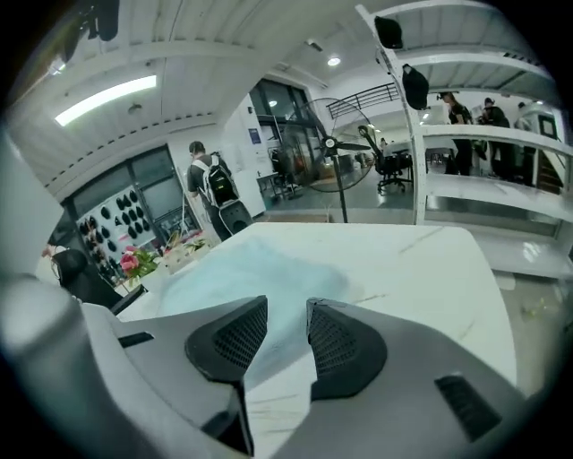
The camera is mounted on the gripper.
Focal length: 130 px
Depth of point x=317, y=219 from the viewer?
A) 1.19m B) 0.75m C) 1.91m
=> C
How far from the camera would you say point x=302, y=220 is?
A) 2.05m B) 3.97m
=> A
Is point x=368, y=238 in excess of 0.38m from the lens?
A) No B) Yes
=> A
How far does the camera sit from point x=320, y=275?
A) 0.21m B) 0.13m
=> A
Is point x=232, y=307 further away from the camera than point x=276, y=128?
A) Yes B) No
=> B
